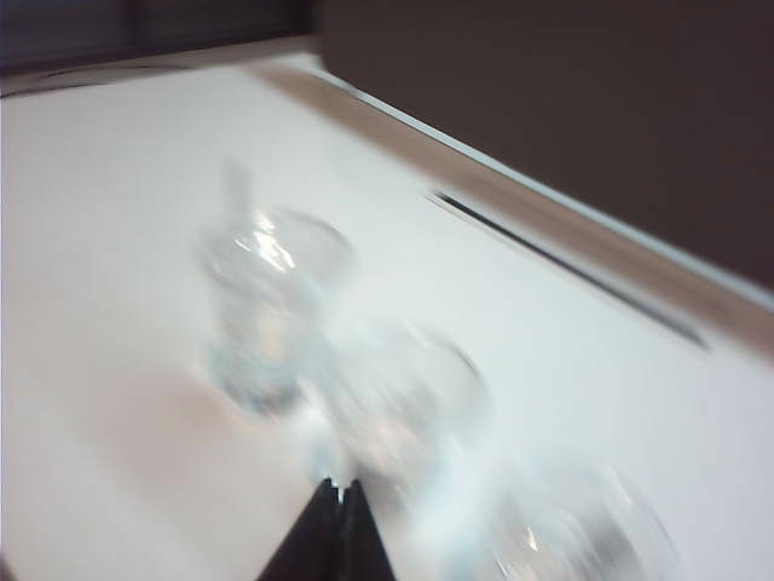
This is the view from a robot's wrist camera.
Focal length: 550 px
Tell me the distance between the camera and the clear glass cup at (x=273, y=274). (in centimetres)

33.7

